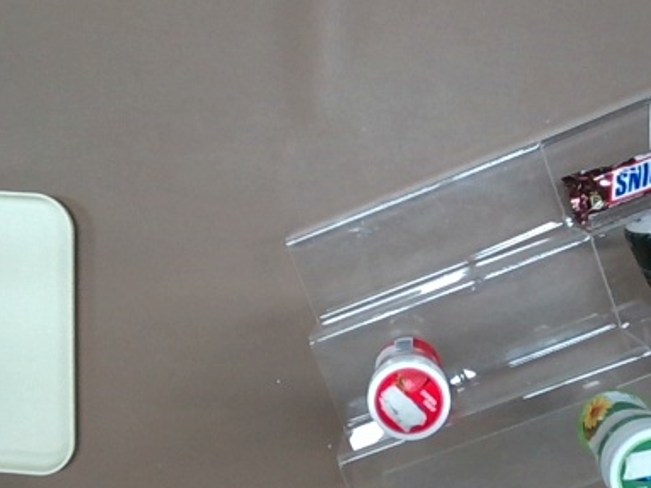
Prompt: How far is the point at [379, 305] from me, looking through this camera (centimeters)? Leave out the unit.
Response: 57.1

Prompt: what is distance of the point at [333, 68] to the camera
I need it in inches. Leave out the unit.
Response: 22.5

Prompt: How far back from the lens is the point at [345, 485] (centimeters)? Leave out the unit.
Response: 59.4

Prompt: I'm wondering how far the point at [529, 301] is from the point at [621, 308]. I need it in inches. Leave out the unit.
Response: 3.0

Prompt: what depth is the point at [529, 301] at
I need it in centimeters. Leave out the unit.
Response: 56.0

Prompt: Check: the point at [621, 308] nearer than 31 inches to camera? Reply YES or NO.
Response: YES

